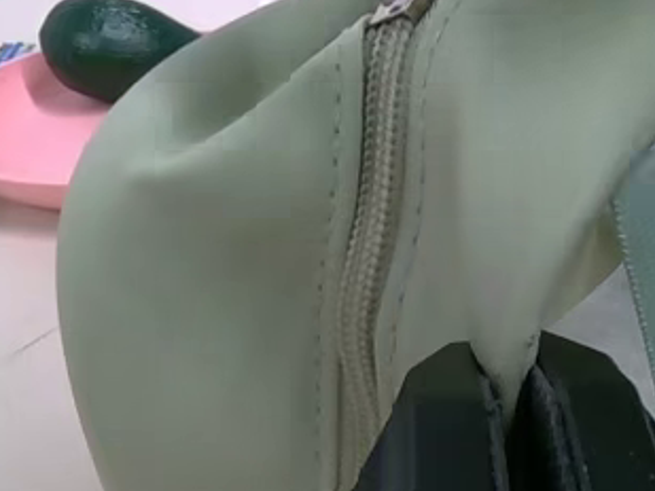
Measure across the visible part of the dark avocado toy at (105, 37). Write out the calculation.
Real size ≈ 6.2 cm
Opposite edges: (55, 77), (147, 5)
Apparent size = √((147 − 55)² + (77 − 5)²) = 117 px
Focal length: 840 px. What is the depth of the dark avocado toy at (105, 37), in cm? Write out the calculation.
Distance from the camera = focal length × real size ÷ apparent size = 840 × 6.2 ÷ 117 = 44.5 cm
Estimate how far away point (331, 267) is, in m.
0.113
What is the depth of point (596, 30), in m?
0.100
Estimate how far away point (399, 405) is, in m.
0.078
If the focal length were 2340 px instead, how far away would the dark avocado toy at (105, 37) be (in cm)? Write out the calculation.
Distance from the camera = focal length × real size ÷ apparent size = 2340 × 6.2 ÷ 117 = 124.0 cm
